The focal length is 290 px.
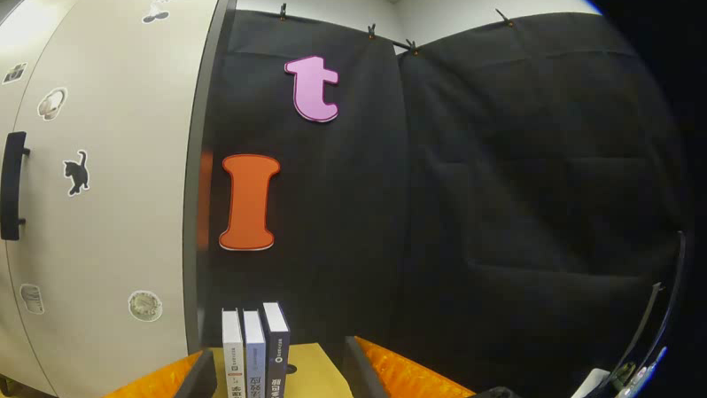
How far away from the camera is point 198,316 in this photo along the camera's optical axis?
0.284m

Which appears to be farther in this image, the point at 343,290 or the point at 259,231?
the point at 343,290

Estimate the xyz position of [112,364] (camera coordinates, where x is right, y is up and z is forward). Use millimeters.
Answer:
(-317, -262, 215)

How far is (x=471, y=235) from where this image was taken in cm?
94.1

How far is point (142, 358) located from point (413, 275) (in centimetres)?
97.3

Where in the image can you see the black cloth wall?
[500, 188]

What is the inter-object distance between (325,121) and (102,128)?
0.776 metres

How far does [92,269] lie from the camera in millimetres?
218

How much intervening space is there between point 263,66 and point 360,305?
1.034 m

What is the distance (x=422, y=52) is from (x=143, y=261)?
1381mm

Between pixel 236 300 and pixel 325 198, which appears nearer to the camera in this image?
pixel 236 300

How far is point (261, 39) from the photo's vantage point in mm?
874

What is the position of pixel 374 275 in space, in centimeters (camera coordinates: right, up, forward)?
(8.7, -31.5, 101.8)

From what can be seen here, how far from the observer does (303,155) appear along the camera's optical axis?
0.899m

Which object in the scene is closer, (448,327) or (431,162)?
(448,327)

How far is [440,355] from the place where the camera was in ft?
2.961

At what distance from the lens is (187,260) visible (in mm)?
282

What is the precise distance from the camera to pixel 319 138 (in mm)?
934
